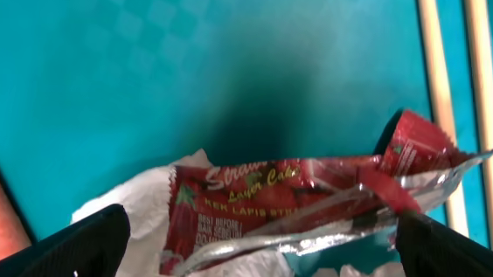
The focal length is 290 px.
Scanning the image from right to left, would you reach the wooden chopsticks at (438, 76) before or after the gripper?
before
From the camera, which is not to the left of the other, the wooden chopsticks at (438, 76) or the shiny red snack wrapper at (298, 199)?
the wooden chopsticks
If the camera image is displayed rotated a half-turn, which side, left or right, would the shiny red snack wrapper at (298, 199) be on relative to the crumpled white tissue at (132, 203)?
left
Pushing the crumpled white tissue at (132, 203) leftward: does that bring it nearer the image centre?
no
